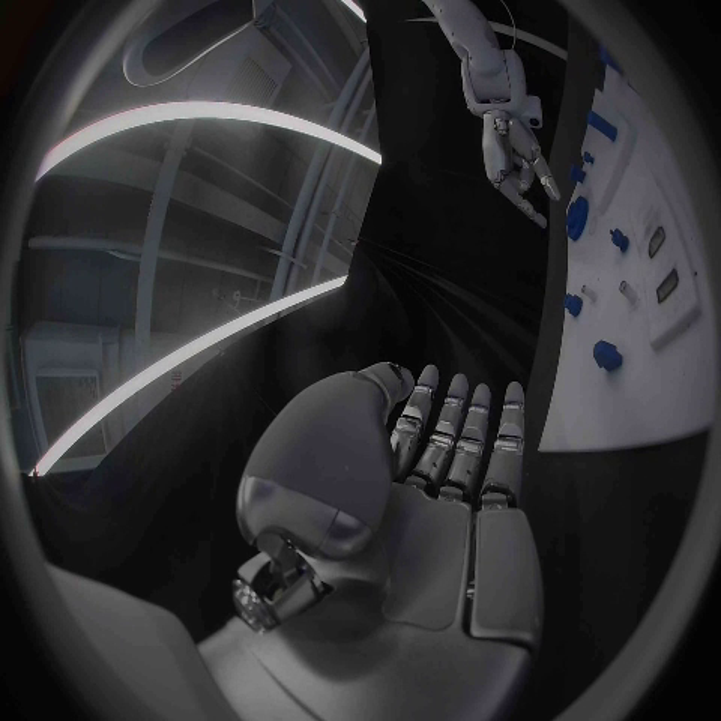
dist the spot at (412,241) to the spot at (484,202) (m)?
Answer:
0.513 m.
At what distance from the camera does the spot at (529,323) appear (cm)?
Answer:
88.7 cm.
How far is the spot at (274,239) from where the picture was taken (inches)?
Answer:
86.9 in.
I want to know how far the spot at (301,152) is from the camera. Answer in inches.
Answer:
81.8 in.
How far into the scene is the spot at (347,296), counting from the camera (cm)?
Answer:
130.9 cm.
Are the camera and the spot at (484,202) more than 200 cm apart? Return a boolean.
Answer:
False
